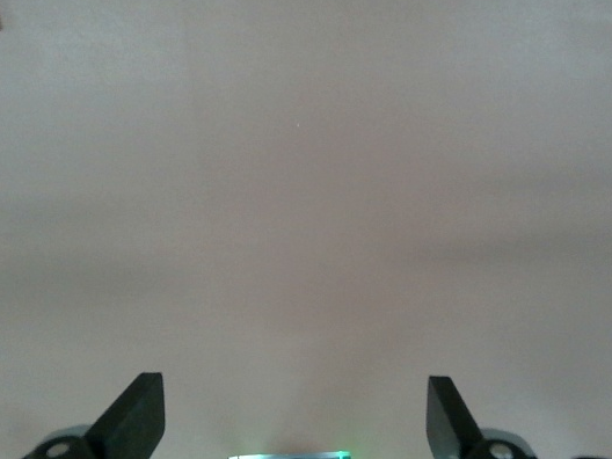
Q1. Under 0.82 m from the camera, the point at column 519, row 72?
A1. yes

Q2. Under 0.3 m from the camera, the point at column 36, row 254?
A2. no

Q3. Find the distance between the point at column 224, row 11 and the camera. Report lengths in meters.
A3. 0.53

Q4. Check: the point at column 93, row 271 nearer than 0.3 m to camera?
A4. no

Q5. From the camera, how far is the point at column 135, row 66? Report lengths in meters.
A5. 0.55

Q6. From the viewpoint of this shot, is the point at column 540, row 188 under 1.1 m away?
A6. yes

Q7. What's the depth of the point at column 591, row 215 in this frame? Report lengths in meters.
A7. 0.59

